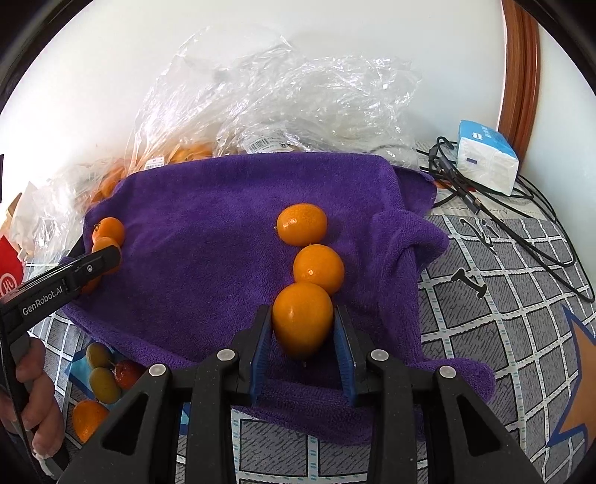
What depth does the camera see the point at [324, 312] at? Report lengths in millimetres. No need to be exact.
The depth is 107 mm.
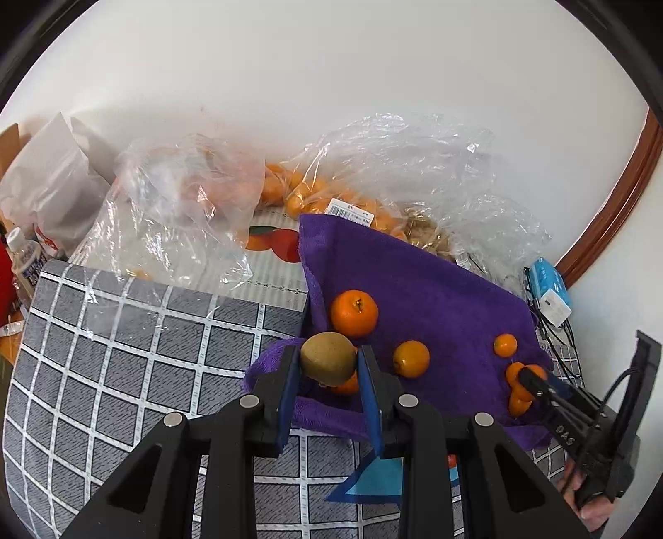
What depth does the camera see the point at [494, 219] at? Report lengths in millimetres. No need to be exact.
The depth is 328 mm.
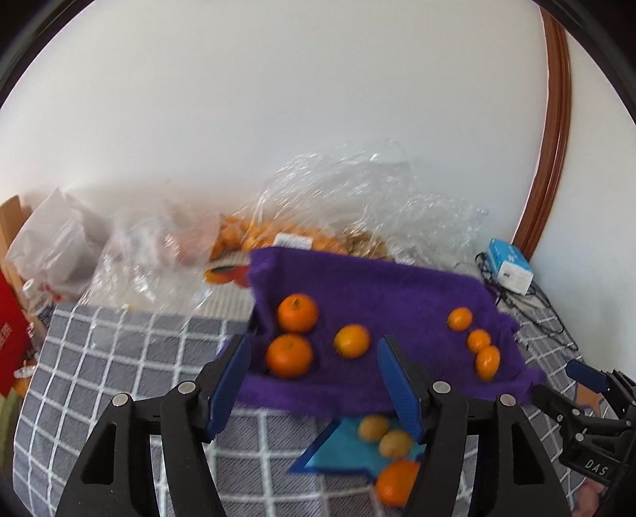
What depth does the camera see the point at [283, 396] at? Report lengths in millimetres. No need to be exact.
The depth is 174 mm.
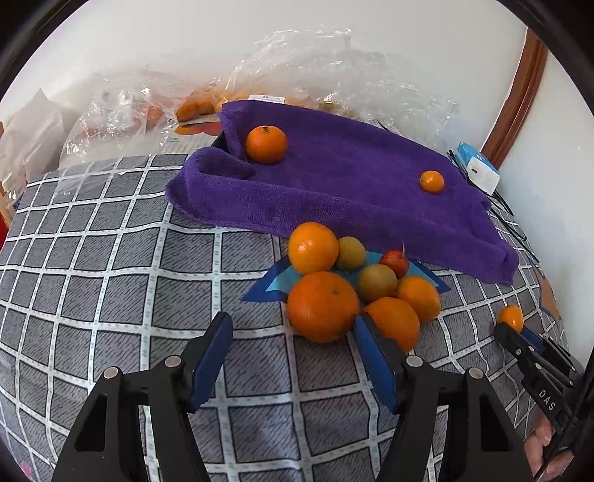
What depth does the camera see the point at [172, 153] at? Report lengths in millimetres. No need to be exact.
The depth is 213 mm.
